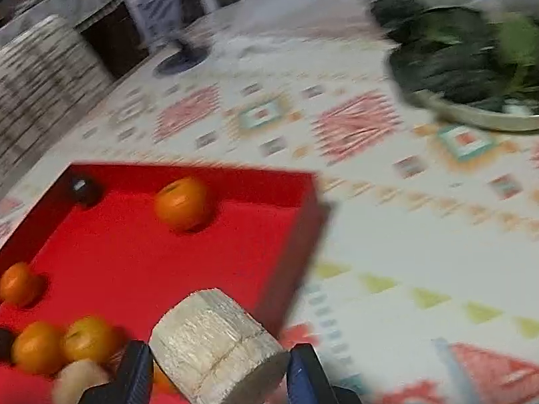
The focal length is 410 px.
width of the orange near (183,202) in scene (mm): 38
